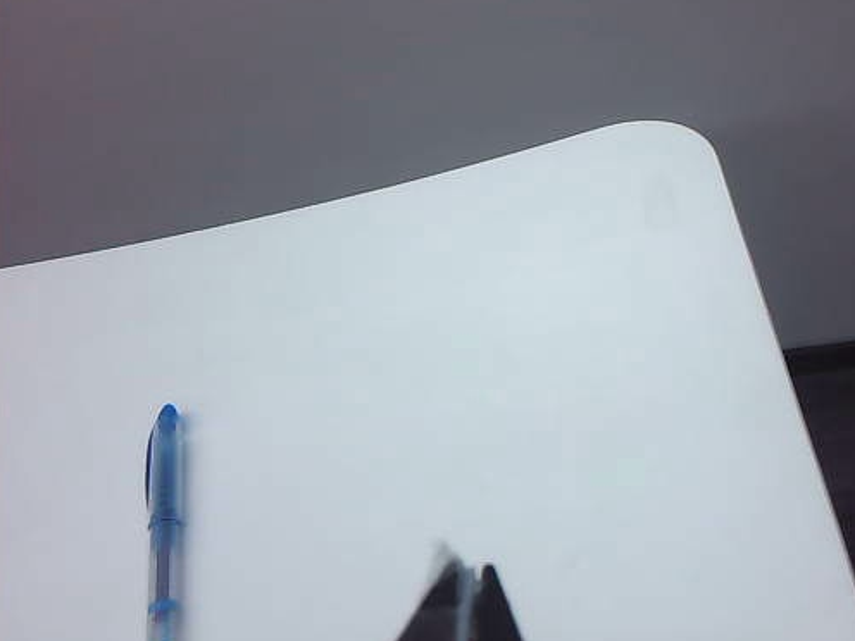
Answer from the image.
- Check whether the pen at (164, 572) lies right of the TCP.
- No.
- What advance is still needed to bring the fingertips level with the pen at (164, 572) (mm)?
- 135 mm.
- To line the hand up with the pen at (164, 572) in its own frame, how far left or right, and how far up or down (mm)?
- Left 141 mm and down 176 mm.
